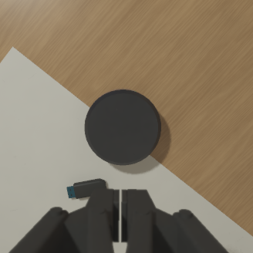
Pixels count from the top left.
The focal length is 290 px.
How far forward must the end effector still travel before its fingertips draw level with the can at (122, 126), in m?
0.187 m or so.

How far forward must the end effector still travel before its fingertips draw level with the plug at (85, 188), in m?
0.212 m or so.

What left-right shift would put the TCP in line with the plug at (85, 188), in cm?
4.3 cm left, more or less.

